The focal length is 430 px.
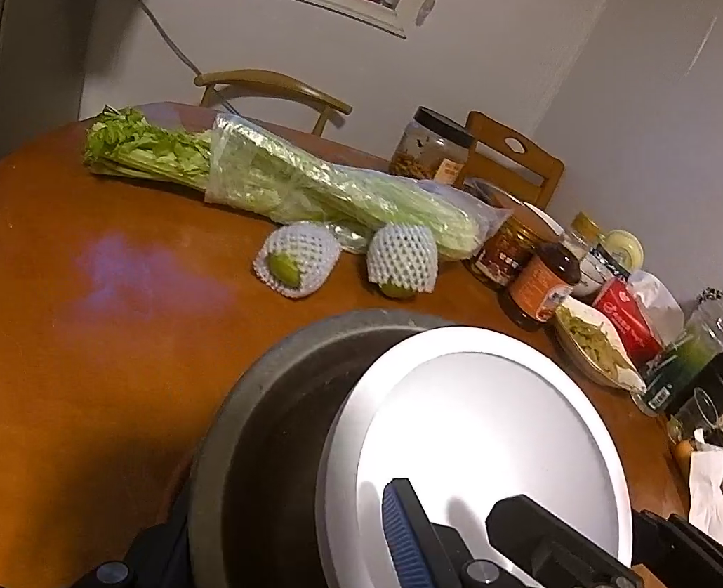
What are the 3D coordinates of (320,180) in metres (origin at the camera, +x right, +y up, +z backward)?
(-0.033, 0.100, -0.367)

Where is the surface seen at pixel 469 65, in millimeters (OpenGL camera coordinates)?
(389, 796, -1307)

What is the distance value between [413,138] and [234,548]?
0.569 meters

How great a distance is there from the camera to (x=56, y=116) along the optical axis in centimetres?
88.2

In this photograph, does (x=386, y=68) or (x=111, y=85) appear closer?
(x=111, y=85)

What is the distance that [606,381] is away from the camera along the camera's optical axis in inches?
18.14

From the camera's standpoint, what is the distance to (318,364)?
0.398 ft

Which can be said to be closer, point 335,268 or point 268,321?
point 268,321

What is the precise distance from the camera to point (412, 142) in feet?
1.881

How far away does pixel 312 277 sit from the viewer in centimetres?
31.3

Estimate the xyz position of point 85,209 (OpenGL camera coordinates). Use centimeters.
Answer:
(-23.0, 8.3, -31.1)

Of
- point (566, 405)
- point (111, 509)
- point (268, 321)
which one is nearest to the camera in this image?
point (566, 405)

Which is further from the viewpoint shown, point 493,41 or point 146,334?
point 493,41

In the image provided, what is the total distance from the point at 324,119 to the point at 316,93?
107mm

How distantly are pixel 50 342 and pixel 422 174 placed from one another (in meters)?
0.498

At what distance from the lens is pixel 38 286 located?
9.07 inches

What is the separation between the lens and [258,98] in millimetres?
1229

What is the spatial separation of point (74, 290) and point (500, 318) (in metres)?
0.420

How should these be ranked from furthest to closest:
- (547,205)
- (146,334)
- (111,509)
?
1. (547,205)
2. (146,334)
3. (111,509)

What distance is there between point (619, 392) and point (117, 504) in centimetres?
58.1

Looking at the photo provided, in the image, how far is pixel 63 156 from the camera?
36.2 centimetres

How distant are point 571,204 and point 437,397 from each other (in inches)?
55.97

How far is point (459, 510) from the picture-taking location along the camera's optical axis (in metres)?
0.133
